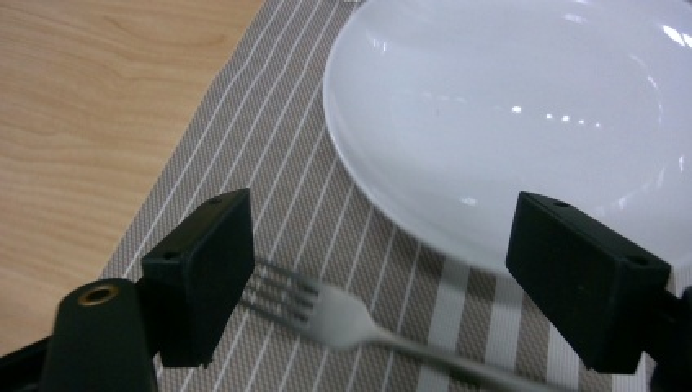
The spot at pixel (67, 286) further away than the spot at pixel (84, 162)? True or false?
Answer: false
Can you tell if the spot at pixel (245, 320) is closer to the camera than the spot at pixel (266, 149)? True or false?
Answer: true
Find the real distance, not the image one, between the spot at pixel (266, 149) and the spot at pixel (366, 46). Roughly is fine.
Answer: 8 centimeters
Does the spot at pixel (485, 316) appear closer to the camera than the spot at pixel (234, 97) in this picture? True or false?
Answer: true
